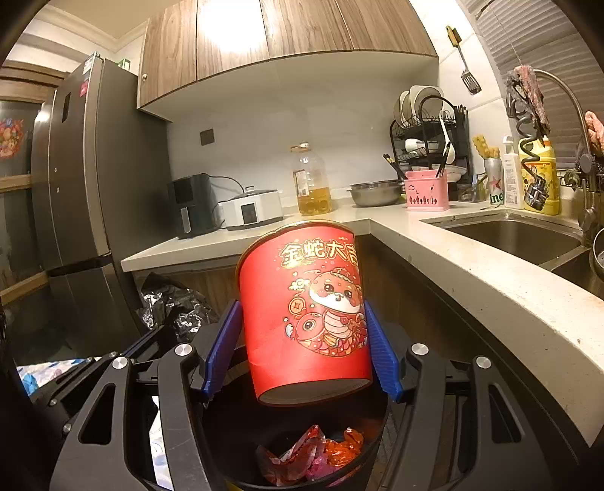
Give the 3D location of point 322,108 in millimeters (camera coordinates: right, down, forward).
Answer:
(127, -781, 1142)

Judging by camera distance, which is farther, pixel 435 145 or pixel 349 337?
pixel 435 145

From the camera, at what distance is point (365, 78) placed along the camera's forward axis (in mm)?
1050

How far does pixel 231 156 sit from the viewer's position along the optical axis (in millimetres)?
1219

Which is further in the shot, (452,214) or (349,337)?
(452,214)

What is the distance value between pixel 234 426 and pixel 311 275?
1.022ft

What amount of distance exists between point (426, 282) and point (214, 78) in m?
1.142

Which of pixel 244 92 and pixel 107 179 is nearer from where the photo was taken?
pixel 107 179

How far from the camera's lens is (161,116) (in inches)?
40.69

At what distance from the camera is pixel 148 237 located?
98.4cm

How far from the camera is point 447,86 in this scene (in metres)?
0.765

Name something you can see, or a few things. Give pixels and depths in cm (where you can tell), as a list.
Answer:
- sink [509, 234]
- black bin [381, 411]
- red paper cup [305, 313]: 9.4 cm
- bag [174, 302]: 15.7 cm

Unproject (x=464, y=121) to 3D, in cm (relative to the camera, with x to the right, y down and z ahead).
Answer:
(72.9, -56.0, 72.9)

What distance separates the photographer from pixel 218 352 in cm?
8.0

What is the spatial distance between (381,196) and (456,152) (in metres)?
0.414

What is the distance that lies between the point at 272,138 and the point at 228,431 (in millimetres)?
1286

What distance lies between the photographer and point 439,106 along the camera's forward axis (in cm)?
77.1

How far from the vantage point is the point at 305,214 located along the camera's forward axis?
3.528ft
